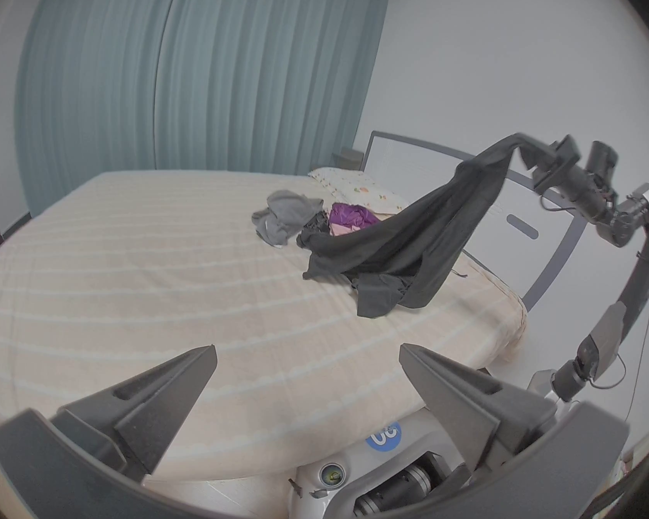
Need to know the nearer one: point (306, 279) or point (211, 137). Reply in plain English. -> Point (306, 279) is nearer.
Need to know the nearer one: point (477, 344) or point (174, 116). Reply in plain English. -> Point (477, 344) is nearer.
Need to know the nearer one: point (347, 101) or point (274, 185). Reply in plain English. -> Point (274, 185) is nearer.
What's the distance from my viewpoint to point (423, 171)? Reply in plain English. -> About 1044 mm from the camera.
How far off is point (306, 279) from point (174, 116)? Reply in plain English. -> About 1600 mm apart.
